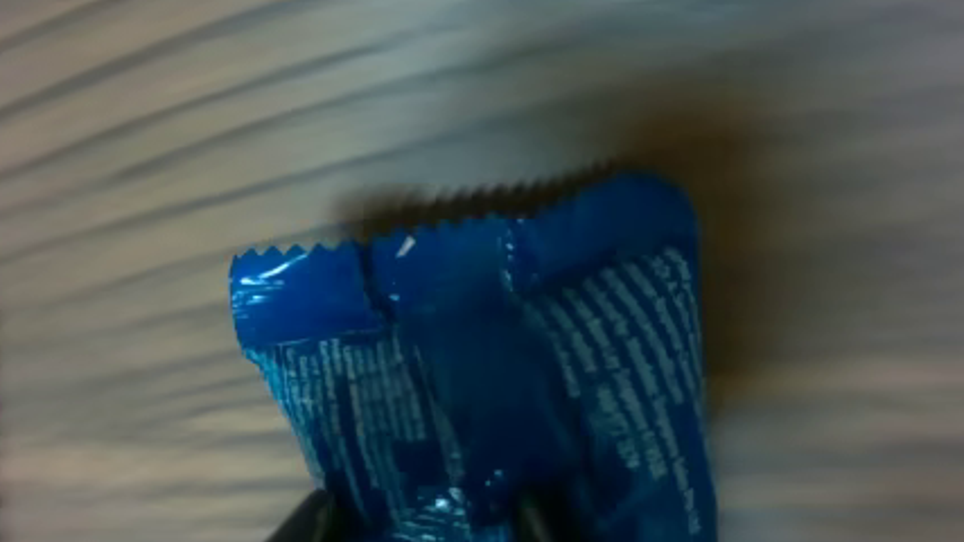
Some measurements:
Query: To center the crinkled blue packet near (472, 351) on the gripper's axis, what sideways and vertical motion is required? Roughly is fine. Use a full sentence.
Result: The end effector points straight at the crinkled blue packet after shifting 6 millimetres right and 23 millimetres up.
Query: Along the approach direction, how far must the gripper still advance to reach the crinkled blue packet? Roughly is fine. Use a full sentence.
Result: Projected onto the approach axis, the distance from the fingertips to the crinkled blue packet comes to 7 millimetres.
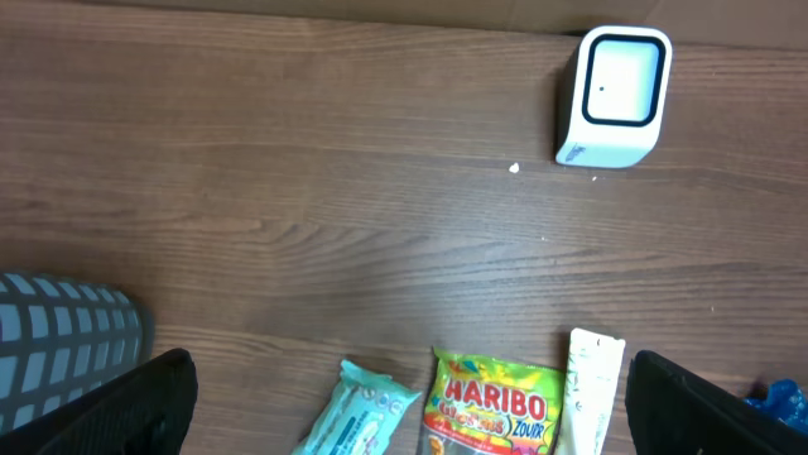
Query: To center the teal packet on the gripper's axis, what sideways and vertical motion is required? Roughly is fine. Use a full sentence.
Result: The end effector points straight at the teal packet after shifting 43 millimetres left and 261 millimetres down.
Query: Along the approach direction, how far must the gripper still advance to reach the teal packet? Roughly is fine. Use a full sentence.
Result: Projected onto the approach axis, the distance from the fingertips to the teal packet comes to 200 millimetres.
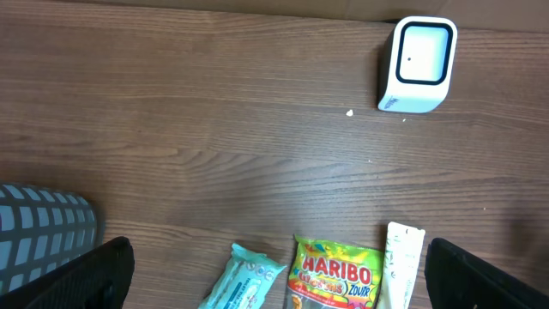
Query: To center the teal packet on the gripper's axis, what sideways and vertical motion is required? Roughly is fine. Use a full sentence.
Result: The end effector points straight at the teal packet after shifting 33 millimetres left and 247 millimetres down.
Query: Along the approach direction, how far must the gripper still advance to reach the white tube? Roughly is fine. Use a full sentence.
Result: Projected onto the approach axis, the distance from the fingertips to the white tube comes to 238 millimetres.
